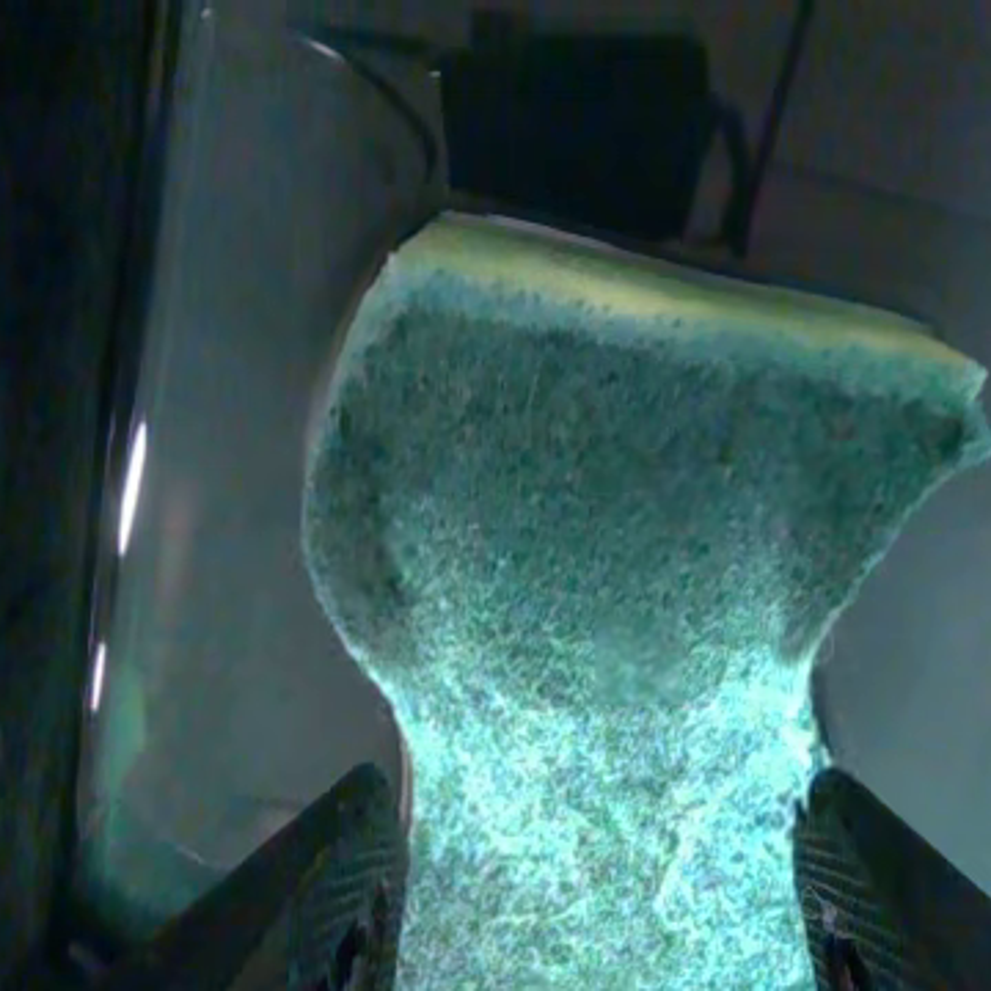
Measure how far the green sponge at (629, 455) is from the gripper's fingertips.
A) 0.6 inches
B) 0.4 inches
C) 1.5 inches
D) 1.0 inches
C
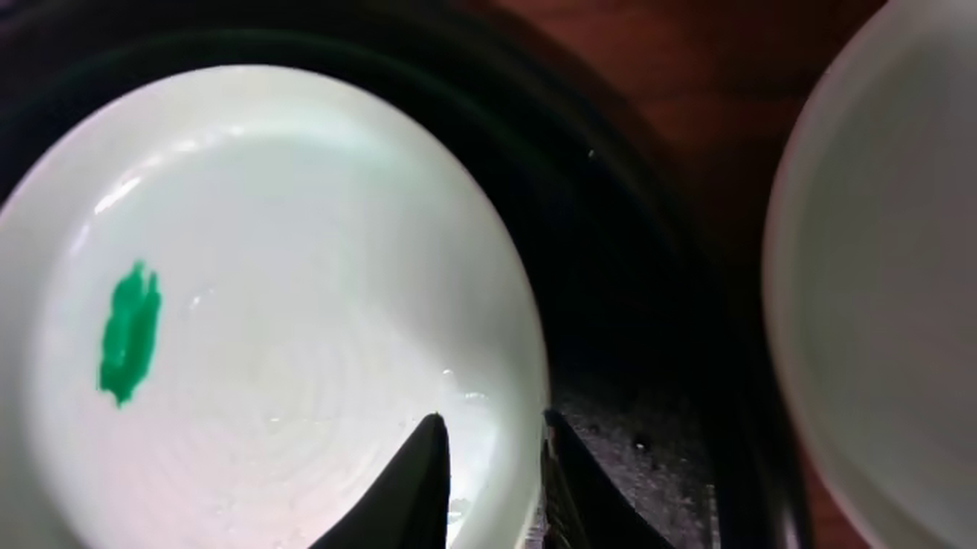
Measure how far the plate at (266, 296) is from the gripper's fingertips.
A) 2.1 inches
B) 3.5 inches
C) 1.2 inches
B
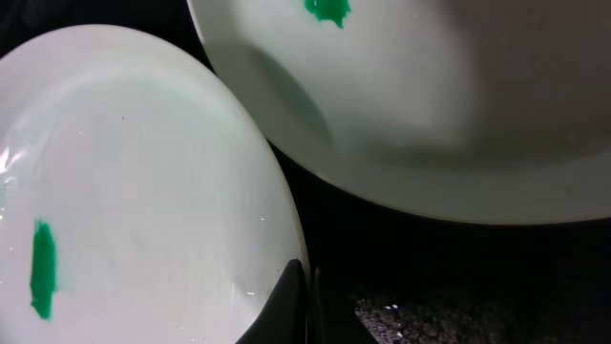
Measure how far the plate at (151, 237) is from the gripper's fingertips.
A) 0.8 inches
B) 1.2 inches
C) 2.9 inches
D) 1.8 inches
C
